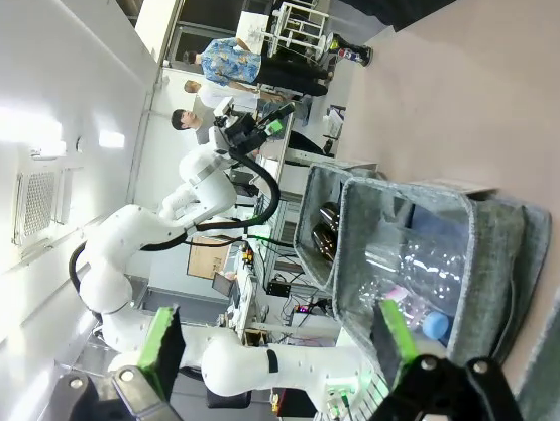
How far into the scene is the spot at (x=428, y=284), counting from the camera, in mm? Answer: 456
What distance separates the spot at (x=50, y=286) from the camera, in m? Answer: 2.951
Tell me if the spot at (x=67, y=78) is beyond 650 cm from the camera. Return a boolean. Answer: False
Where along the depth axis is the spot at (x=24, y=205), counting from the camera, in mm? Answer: 2311
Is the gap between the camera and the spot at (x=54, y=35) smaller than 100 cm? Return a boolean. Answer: False
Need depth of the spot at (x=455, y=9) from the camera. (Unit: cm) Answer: 47.9
